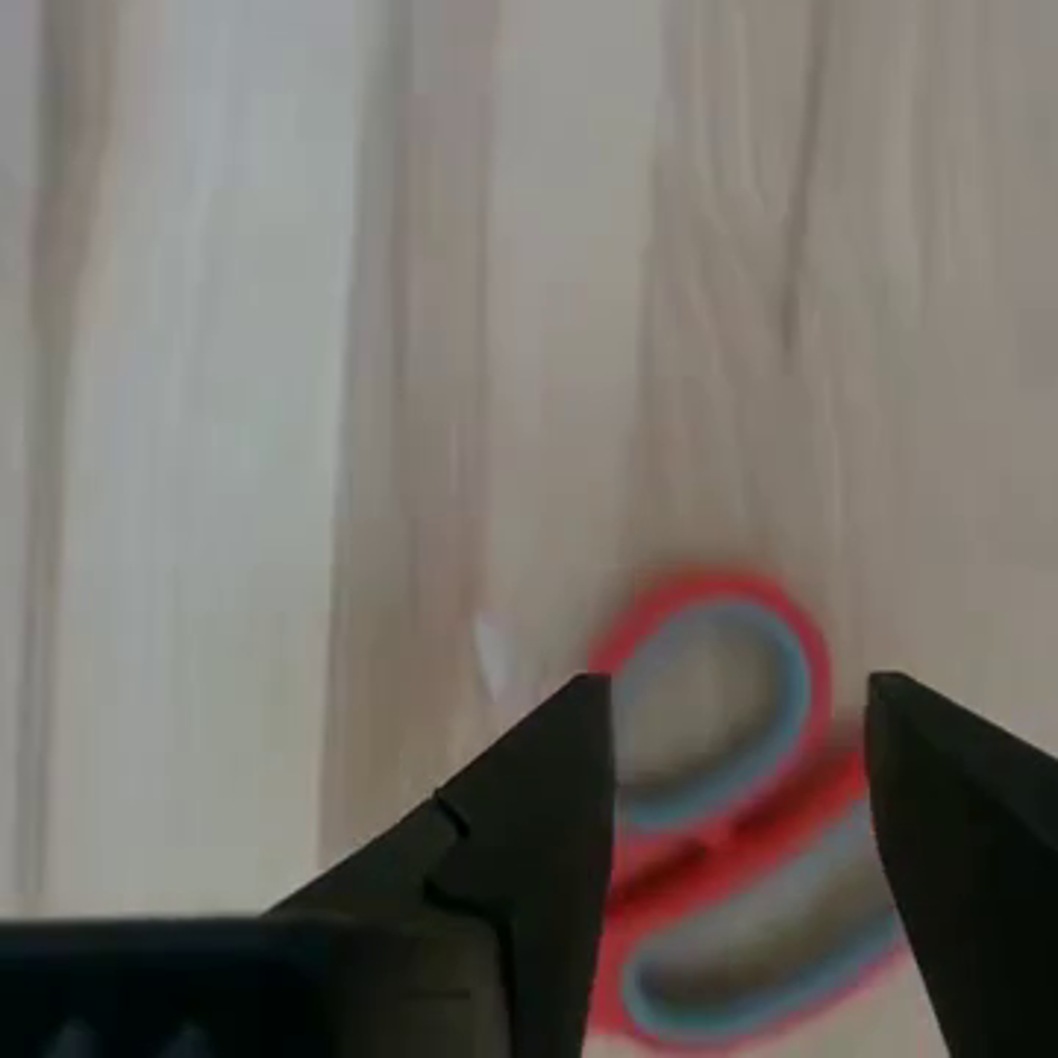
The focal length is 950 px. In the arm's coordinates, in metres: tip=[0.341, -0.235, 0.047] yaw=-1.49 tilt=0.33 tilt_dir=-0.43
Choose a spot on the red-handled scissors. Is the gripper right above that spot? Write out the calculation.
Red-handled scissors: pixel (706, 598)
Going straight down, the gripper lands at: (654, 635)
Offset right in the image ~ 0.010 m
Offset up in the image ~ 0.006 m
Image right, in the arm's axes = (cos(yaw), sin(yaw)) = (cos(-1.49), sin(-1.49)) = (0.081, -0.997)
Image up, in the arm's axes = (-sin(yaw), cos(yaw)) = (0.997, 0.081)
Move = offset right * image right + offset up * image up = 0.010 * (0.081, -0.997) + 0.006 * (0.997, 0.081) = (0.007, -0.009) m
Goal = tip + move = (0.341, -0.235) + (0.007, -0.009) = (0.348, -0.244) m
Length of the move = sqrt(0.007**2 + (-0.009)**2) = 0.011 m
Lined up (within 0.02 m)? 0.011 < 0.02, so yes
